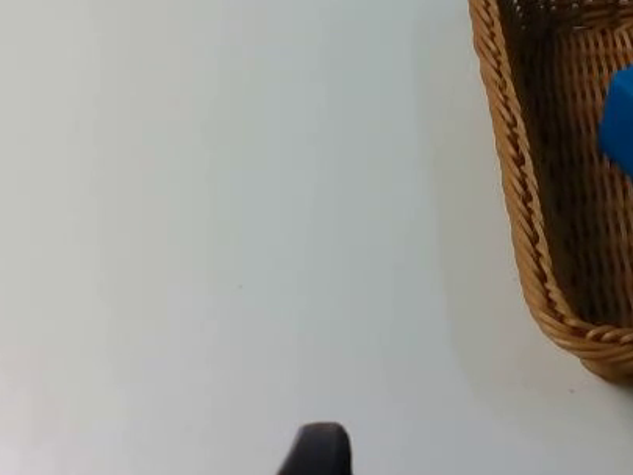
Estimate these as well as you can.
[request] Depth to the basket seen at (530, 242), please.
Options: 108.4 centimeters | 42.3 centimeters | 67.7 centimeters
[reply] 42.3 centimeters
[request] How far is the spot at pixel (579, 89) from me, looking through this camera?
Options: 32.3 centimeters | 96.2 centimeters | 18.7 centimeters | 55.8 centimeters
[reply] 55.8 centimeters
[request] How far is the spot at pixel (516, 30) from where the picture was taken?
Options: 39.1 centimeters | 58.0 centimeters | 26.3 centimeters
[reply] 58.0 centimeters
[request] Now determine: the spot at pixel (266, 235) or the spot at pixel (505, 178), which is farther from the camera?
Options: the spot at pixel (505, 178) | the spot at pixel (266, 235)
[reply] the spot at pixel (266, 235)
